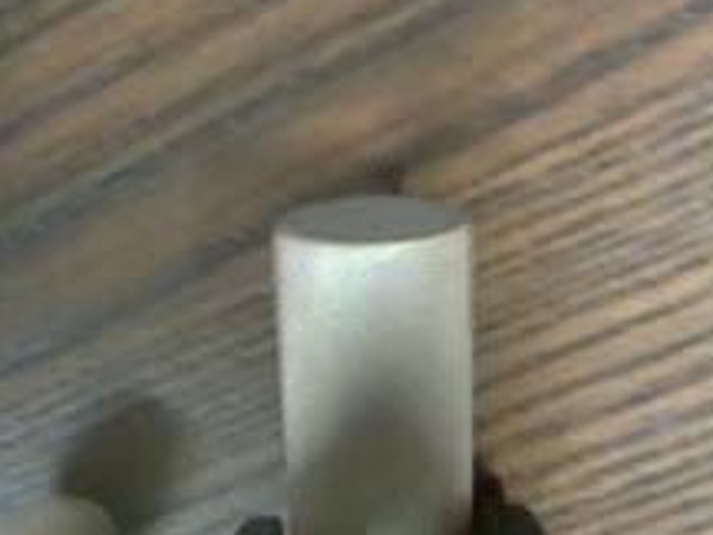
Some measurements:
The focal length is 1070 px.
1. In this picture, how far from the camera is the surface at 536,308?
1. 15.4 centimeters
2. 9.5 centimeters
2
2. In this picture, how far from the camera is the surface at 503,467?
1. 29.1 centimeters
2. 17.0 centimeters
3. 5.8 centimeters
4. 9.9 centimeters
4
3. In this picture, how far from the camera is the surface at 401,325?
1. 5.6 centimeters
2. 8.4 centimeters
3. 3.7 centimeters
2
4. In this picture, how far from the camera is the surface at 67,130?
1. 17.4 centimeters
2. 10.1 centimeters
2
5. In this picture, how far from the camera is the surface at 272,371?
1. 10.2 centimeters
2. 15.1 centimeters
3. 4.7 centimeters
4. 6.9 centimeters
1
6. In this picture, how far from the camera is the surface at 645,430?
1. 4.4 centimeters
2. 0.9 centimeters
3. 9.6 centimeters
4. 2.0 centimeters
3
